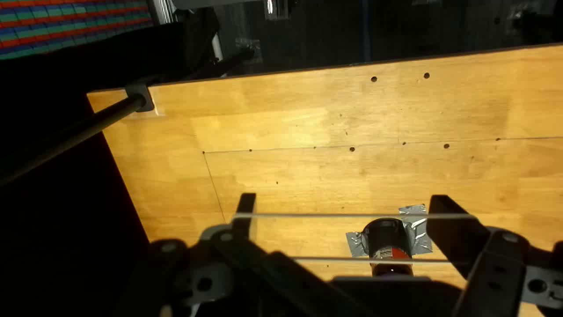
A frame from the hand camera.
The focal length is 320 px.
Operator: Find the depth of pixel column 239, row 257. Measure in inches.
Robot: 4.0 in
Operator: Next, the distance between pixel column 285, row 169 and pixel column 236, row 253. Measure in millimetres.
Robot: 543 mm
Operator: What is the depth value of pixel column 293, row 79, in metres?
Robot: 0.548 m
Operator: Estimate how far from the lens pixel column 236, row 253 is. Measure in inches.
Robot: 4.1 in
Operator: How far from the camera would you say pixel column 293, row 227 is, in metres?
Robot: 0.722 m
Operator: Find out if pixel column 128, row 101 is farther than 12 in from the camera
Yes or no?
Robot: yes
